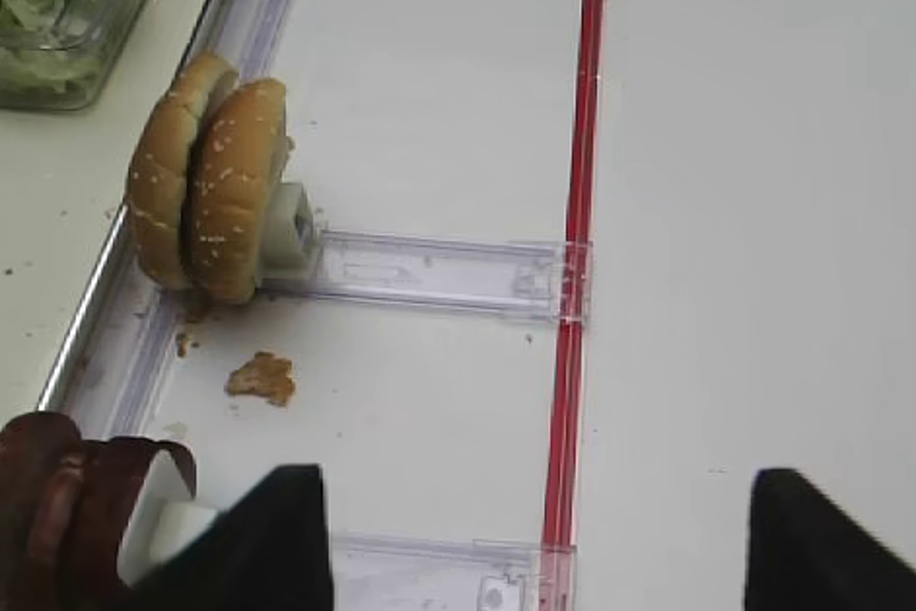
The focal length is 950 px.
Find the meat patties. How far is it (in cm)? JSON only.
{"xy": [47, 512], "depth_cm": 27.8}
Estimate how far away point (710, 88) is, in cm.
47.6
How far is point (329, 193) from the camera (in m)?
0.427
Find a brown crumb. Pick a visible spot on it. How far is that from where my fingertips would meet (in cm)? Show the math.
Where the fingertips would meet: at (536, 472), depth ≈ 12.2 cm
Brown crumb: at (261, 376), depth ≈ 37.2 cm
Forward = object depth - fingertip depth = 37.2 - 12.2 = 25.0 cm
Right of the fingertips ≈ -10.9 cm
Down from the fingertips ≈ 1.3 cm
Total distance = √(forward² + right² + down²) = √(25.0² + (-10.9)² + 1.3²) = 27.3 cm
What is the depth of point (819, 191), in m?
0.439
